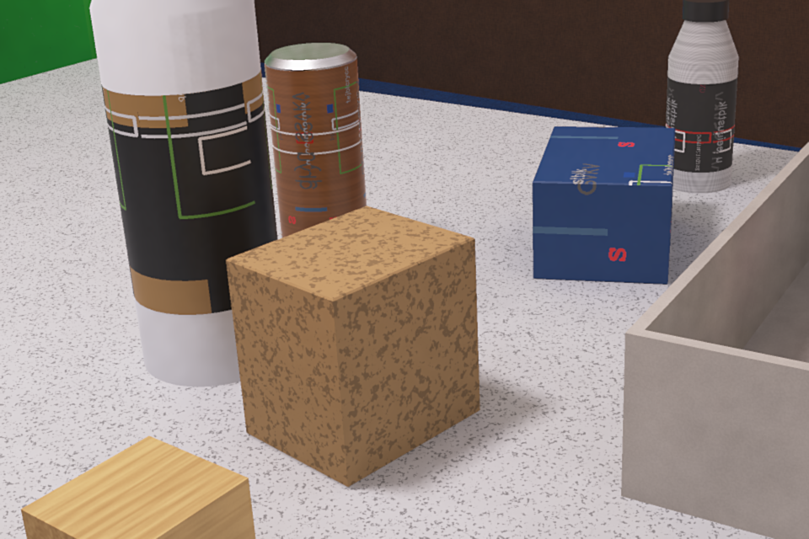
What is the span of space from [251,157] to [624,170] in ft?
0.759

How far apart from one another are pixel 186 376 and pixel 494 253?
0.746 feet

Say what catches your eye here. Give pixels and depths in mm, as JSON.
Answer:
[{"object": "bottle", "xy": [703, 98], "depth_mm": 792}, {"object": "box", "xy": [356, 339], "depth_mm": 485}]

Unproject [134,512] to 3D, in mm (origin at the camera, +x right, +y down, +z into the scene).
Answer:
(-94, 85, 412)

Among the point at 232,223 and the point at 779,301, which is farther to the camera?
the point at 779,301

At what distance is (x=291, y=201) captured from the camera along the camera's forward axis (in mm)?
693

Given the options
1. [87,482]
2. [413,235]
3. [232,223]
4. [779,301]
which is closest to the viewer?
[87,482]

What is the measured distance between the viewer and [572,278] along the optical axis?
691 mm

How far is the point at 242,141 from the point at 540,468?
205 millimetres

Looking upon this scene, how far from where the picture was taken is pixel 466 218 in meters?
0.796

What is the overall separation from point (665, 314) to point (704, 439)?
5.3 cm

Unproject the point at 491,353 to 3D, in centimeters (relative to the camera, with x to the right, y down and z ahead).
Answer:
(4.5, 4.3, 61.3)

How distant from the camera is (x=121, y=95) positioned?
544mm

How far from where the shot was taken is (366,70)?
4.027 m

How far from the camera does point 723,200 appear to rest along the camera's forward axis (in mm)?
804

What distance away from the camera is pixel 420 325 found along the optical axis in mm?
512

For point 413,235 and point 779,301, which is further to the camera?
point 779,301

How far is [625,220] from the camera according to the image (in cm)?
67.0
